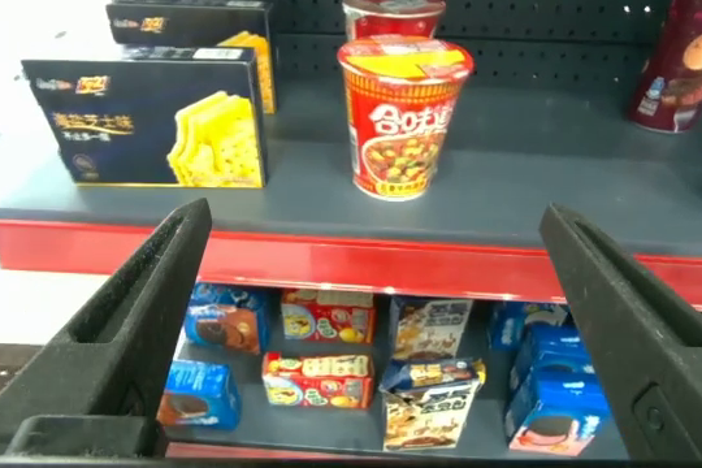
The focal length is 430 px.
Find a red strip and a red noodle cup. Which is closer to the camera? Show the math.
Red strip: pixel (282, 260), depth ~ 30.8 cm
Red noodle cup: pixel (407, 72), depth ~ 26.3 cm
Comparison: 26.3 < 30.8
Closer to the camera: red noodle cup
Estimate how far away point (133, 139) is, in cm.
32.0
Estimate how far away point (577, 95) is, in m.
0.480
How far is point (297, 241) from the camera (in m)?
0.303
